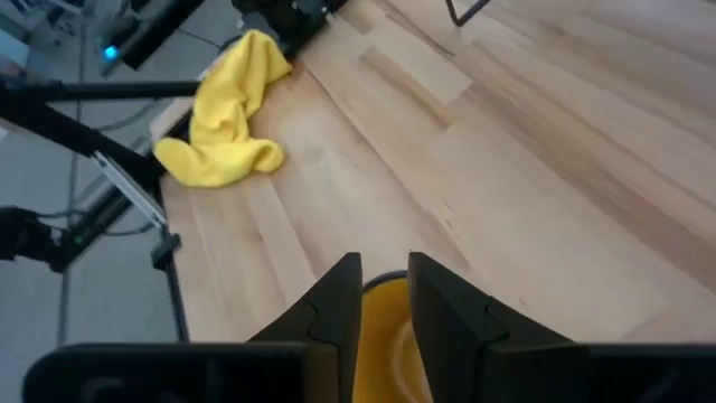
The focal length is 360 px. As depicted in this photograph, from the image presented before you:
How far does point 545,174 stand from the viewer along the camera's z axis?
1.091ft

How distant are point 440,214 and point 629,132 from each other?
0.176 m

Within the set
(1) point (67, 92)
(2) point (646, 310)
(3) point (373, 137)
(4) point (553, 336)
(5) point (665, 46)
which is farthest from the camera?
(1) point (67, 92)

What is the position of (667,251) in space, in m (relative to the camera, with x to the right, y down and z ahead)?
(0.230, 0.035, 0.267)

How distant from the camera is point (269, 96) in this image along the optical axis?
0.597m

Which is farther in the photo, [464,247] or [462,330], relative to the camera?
[464,247]

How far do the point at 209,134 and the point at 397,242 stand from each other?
0.365 metres

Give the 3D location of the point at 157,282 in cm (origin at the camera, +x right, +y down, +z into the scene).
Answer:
(-32.7, 13.0, 60.0)

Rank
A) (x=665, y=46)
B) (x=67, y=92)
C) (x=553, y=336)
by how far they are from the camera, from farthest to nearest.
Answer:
(x=67, y=92) > (x=665, y=46) > (x=553, y=336)

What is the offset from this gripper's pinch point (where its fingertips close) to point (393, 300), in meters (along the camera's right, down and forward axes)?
(0.019, 0.057, 0.175)

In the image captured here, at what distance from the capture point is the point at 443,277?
0.088m

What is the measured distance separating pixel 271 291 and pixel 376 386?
187 mm

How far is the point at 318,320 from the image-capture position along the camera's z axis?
0.066m

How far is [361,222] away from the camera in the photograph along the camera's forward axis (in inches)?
16.10

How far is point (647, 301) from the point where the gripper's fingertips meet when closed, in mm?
256

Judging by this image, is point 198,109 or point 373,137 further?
point 198,109

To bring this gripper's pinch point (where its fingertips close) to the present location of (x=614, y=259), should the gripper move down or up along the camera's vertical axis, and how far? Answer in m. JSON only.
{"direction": "down", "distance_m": 0.024}

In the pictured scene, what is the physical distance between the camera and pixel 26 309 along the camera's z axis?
7.980 feet

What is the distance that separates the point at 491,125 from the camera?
1.242ft

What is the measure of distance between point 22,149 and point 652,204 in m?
4.923

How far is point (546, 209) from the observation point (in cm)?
31.9

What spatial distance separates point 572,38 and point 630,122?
0.117 m

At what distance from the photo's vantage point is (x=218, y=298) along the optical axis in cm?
46.7

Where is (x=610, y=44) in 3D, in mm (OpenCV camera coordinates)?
(248, -156, 352)

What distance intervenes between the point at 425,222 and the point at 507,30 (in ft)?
0.808

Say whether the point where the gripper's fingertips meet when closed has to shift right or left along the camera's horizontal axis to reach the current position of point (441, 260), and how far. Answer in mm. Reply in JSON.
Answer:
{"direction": "right", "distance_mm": 71}

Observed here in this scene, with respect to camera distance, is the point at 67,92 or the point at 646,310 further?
the point at 67,92
